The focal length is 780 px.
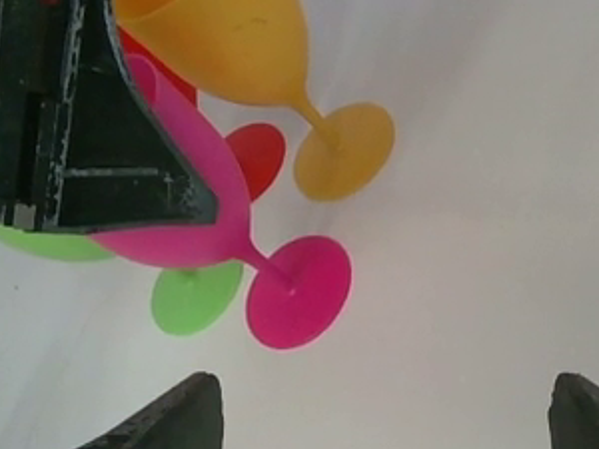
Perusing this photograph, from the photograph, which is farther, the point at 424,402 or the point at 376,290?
the point at 376,290

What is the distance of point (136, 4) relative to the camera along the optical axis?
42.9 centimetres

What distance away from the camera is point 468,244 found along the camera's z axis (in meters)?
0.42

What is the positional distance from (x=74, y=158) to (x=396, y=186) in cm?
21.7

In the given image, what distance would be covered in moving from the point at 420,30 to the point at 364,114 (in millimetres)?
72

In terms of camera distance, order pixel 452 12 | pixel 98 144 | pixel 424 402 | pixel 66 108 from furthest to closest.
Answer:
pixel 452 12
pixel 424 402
pixel 98 144
pixel 66 108

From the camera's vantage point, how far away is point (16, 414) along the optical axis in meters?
0.57

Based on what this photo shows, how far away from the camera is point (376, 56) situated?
0.54m

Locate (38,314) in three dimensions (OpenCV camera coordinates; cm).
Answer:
(-19.6, 6.9, 61.4)

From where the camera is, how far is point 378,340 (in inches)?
16.48

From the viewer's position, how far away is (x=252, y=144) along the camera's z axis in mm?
566

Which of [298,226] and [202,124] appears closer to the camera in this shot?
[202,124]

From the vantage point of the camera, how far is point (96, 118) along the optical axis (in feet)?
1.00

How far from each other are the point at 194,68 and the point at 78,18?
137 millimetres

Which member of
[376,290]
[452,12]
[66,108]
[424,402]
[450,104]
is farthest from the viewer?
[452,12]

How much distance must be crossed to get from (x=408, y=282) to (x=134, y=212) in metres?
0.17

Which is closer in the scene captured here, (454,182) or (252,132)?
(454,182)

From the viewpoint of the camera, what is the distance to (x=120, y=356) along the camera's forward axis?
534 mm

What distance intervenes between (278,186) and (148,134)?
21.6cm

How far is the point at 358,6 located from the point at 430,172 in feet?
0.59

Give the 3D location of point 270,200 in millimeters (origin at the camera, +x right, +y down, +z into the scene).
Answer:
(-18, -15, 528)

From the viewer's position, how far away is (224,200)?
374mm

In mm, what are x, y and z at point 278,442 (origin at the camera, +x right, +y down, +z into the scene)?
(-11, 119, 421)
